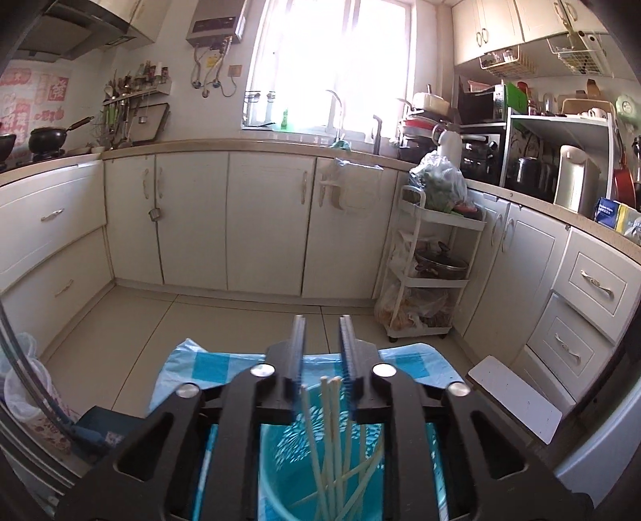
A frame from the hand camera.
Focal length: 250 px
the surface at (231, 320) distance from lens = 107.6 cm
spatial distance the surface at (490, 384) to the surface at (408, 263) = 56.1 cm
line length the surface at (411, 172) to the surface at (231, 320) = 102.7 cm
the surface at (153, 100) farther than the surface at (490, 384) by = 59.5 cm
